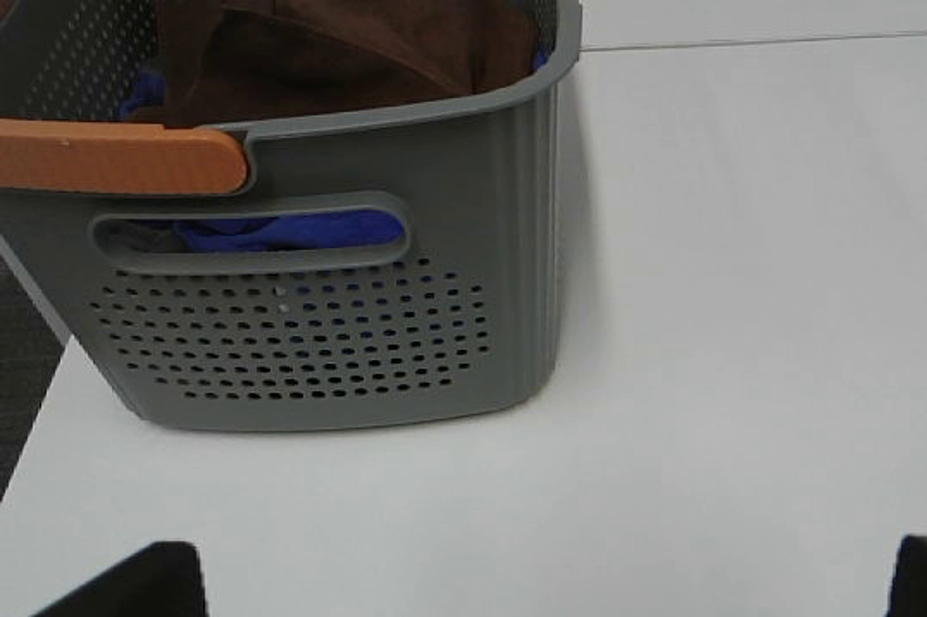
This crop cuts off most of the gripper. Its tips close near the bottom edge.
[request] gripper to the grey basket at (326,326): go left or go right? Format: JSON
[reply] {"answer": "left"}
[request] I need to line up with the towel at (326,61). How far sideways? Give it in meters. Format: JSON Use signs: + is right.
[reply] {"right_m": -0.11}
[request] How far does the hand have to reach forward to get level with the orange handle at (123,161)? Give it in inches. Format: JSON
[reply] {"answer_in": 8}
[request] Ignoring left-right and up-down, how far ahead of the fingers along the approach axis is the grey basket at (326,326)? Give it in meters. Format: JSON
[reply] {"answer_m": 0.26}
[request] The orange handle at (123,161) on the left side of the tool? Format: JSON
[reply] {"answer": true}
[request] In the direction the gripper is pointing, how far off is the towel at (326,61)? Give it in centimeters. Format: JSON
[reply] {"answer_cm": 39}
